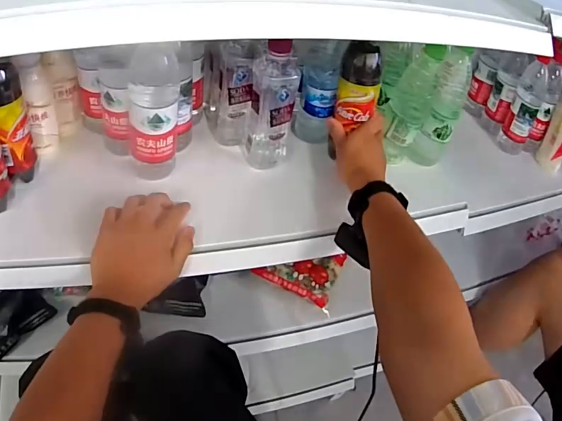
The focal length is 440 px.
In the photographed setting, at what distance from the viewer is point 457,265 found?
3.416 ft

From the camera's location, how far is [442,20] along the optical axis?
1.266ft

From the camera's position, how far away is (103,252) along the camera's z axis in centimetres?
45.6

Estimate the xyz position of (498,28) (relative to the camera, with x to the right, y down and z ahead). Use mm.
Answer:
(258, -182, 415)

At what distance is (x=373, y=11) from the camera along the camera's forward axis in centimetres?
36.7

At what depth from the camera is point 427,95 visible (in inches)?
24.92

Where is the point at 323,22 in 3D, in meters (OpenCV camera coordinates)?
(0.044, -0.158, 0.353)

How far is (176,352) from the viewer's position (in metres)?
0.53

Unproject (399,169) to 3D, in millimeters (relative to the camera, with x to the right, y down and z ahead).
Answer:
(204, -63, 720)

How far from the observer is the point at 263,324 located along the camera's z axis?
2.606ft

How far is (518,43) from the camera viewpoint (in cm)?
43.7

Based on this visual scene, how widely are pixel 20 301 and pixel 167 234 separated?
430 mm

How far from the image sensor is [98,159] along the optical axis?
0.58 meters
